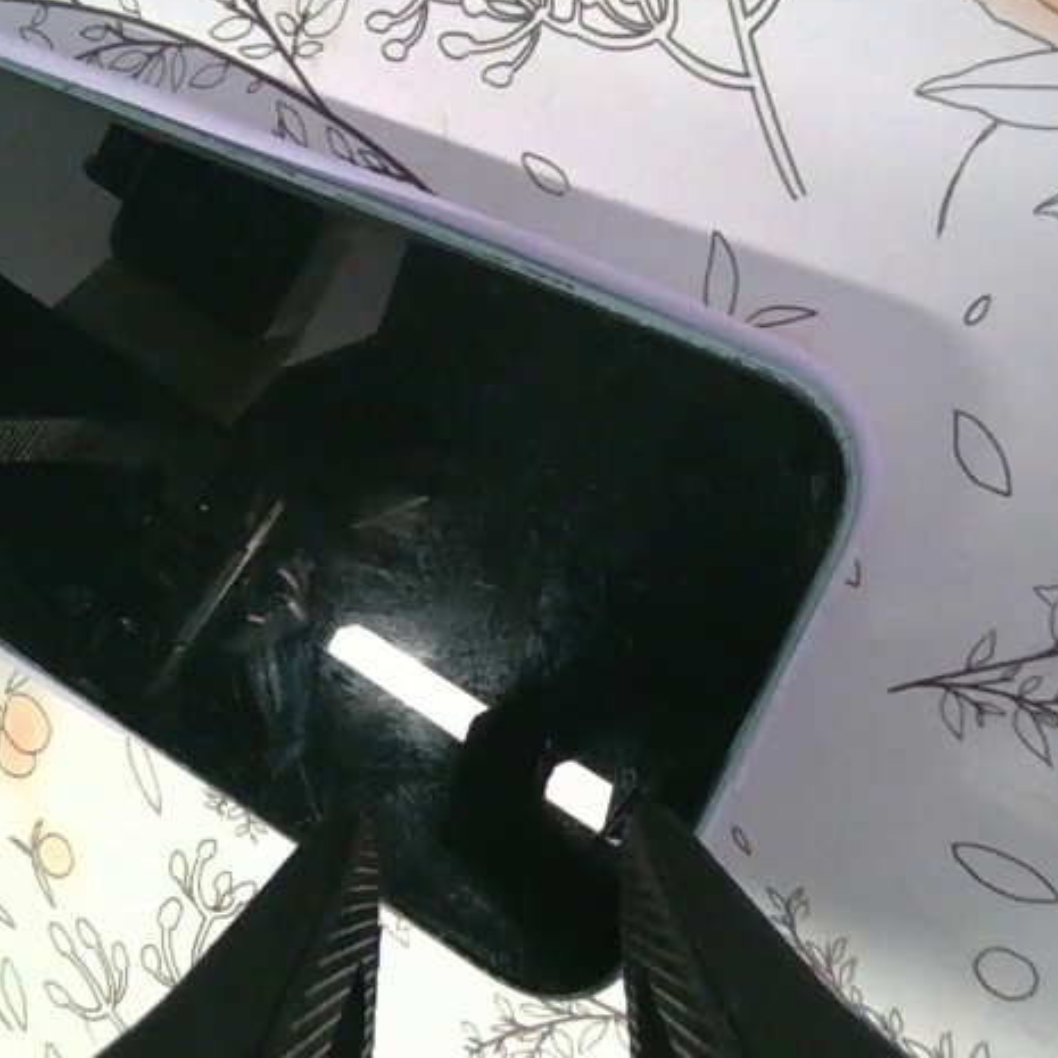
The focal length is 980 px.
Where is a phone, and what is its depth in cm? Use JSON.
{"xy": [369, 488], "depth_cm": 11.6}
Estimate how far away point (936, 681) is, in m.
0.105
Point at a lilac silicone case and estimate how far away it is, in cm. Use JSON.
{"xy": [531, 255], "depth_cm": 11.2}
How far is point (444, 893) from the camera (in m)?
0.121
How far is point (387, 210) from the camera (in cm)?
11.3
